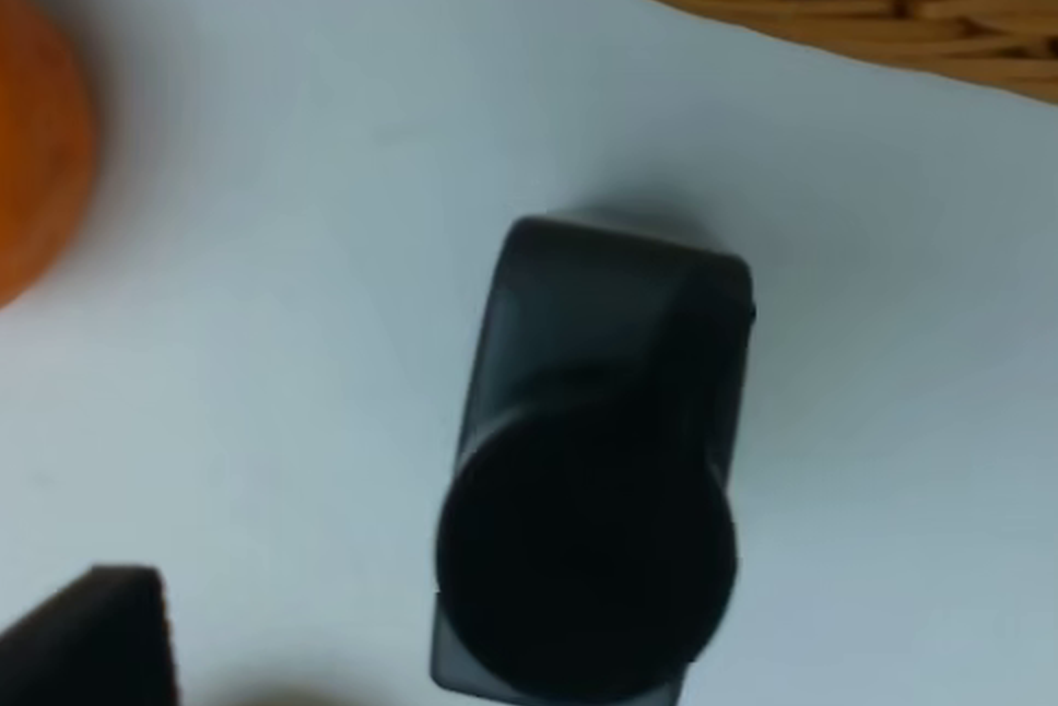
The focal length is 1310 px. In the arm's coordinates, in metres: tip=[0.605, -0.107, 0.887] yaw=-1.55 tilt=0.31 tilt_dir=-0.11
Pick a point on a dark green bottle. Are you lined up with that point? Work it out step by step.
Dark green bottle: pixel (591, 477)
Where the gripper would land: (650, 556)
Gap right in the picture ≈ -0.006 m
Gap up in the picture ≈ 0.009 m
Picture right, in the arm's axes = (cos(yaw), sin(yaw)) = (cos(-1.55), sin(-1.55)) = (0.021, -1.000)
Picture up, in the arm's axes = (-sin(yaw), cos(yaw)) = (1.000, 0.021)
Move = gap right * picture right + gap up * picture up = -0.006 * (0.021, -1.000) + 0.009 * (1.000, 0.021) = (0.009, 0.006) m
Target = tip + move = (0.605, -0.107) + (0.009, 0.006) = (0.614, -0.101) m
Length of the move = sqrt(0.009^2 + 0.006^2) = 0.011 m
Lined up (within 0.02 m)? 0.011 < 0.02, so yes
